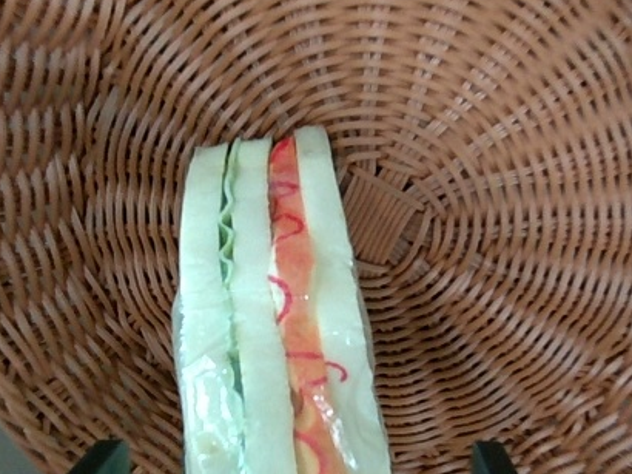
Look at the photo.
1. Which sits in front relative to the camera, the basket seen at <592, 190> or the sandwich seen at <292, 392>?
The sandwich is closer to the camera.
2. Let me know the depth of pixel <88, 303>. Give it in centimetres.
That's 23.9cm.
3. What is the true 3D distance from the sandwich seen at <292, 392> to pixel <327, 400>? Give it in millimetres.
Just about 9mm.
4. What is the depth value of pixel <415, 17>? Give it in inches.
Its depth is about 7.9in.
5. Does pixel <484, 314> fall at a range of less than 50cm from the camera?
Yep.
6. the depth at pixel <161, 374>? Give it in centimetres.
It's about 25.0cm away.
